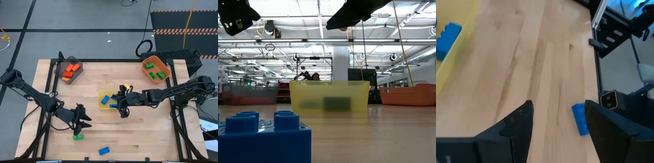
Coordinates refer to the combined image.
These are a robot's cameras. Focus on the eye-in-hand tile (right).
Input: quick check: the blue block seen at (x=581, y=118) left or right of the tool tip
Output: I'd say right.
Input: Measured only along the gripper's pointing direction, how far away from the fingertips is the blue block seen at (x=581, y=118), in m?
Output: Approximately 0.157 m.
